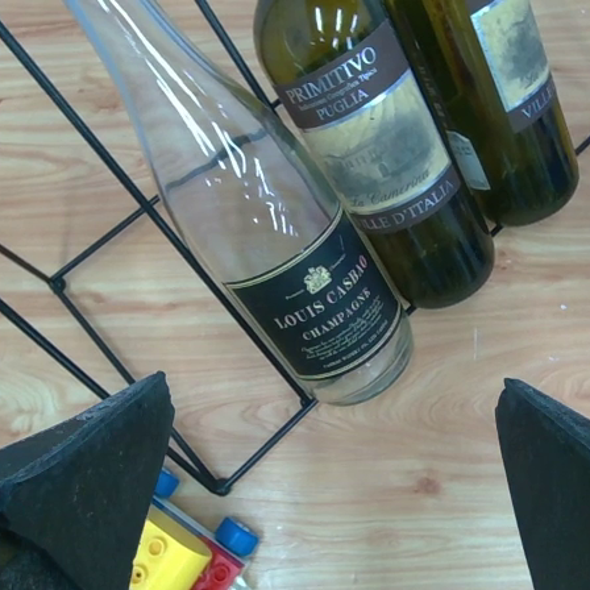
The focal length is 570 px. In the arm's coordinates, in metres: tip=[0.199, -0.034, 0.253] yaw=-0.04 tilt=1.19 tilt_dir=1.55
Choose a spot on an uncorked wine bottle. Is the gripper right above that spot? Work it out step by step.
Uncorked wine bottle: pixel (469, 38)
Where the gripper would land: (343, 455)
Error right in the image: about 0.069 m
Error up in the image: about 0.213 m
Image right, in the arm's axes = (cos(yaw), sin(yaw)) = (cos(-0.04), sin(-0.04)) = (0.999, -0.040)
Image up, in the arm's axes = (-sin(yaw), cos(yaw)) = (0.040, 0.999)
Move = error right * image right + error up * image up = 0.069 * (0.999, -0.040) + 0.213 * (0.040, 0.999) = (0.077, 0.210) m
New position = tip + move = (0.199, -0.034) + (0.077, 0.210) = (0.276, 0.176) m
Distance to move = sqrt(0.077^2 + 0.210^2) = 0.224 m
Lined up (within 0.02 m)? 0.224 >= 0.02, so no
